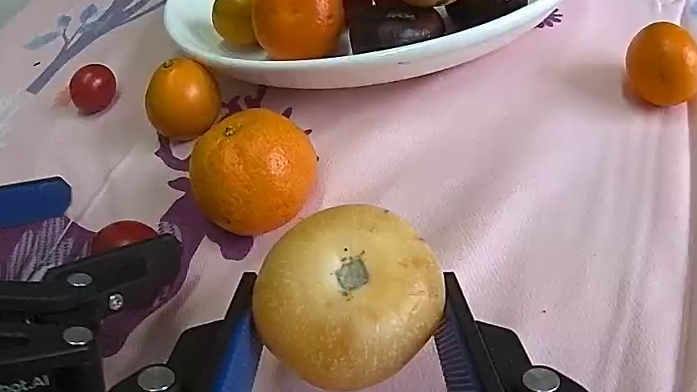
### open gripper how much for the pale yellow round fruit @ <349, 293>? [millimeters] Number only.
41

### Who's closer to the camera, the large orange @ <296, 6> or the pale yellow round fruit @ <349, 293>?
pale yellow round fruit

